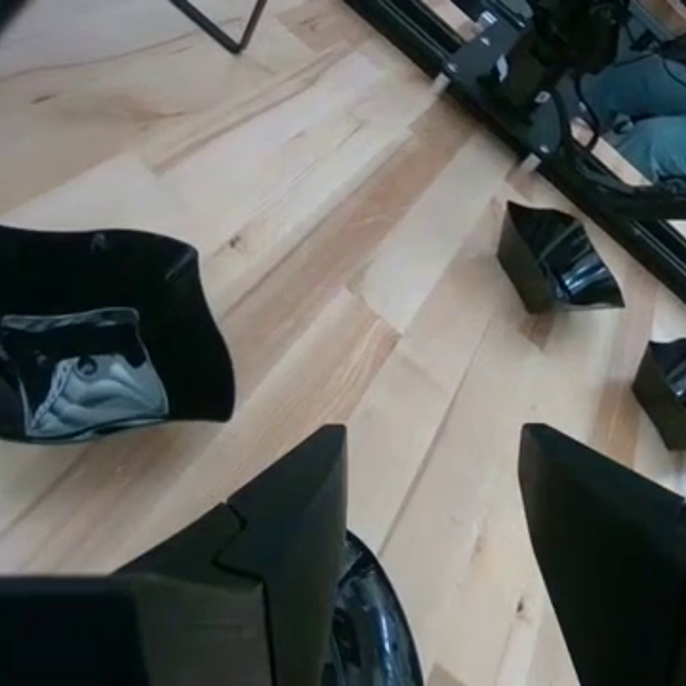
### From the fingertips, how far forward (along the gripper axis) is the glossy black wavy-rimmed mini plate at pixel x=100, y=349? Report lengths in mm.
140 millimetres.

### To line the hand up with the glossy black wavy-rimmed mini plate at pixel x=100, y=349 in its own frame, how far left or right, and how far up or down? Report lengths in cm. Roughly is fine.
13 centimetres to the left and 3 centimetres down.

